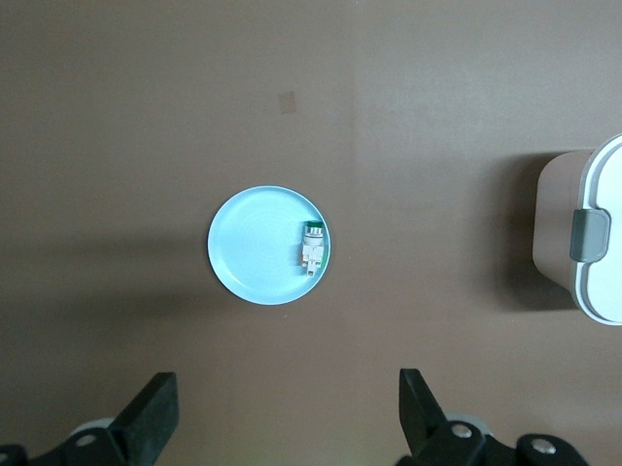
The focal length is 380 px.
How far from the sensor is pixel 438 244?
59.4 centimetres

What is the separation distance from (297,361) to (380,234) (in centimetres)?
25.1

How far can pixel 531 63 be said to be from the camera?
54.7 cm

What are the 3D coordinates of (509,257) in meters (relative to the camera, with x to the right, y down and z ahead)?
(0.314, 0.033, 0.602)

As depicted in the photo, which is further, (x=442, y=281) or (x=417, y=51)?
(x=442, y=281)

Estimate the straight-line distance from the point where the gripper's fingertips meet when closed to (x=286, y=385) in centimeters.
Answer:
50.6

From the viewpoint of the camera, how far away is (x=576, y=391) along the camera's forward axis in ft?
2.14

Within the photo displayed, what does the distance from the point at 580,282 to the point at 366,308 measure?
0.959 ft

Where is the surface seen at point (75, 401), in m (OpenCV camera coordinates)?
(-0.400, 0.276, 0.625)

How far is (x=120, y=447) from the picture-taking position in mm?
109

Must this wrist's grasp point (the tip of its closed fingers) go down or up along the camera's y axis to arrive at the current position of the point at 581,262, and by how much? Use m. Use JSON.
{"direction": "up", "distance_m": 0.032}

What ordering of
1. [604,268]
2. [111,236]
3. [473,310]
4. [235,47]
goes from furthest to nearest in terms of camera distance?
[473,310] > [111,236] > [235,47] > [604,268]

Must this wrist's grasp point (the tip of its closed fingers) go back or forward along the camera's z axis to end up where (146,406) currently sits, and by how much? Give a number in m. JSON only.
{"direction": "back", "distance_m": 0.042}

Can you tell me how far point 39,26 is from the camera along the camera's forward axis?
0.52 m

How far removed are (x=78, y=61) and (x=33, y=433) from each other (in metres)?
0.61

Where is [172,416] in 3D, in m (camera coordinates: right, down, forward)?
(-0.056, 0.070, 0.146)

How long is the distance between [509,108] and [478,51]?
0.10m

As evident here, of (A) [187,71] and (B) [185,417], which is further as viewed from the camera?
(B) [185,417]

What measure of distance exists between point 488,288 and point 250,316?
1.277 feet

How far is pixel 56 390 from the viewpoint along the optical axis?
24.40 inches

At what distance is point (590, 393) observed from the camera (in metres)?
0.65

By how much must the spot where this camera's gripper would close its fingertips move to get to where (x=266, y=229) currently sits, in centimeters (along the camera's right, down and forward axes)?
(-6.3, -7.4, 41.5)

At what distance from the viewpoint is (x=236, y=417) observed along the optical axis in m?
0.64

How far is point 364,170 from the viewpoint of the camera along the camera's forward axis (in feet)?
1.87

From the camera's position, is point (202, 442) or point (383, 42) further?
point (202, 442)

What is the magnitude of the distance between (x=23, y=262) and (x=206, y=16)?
463 millimetres

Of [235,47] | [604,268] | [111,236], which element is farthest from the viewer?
[111,236]
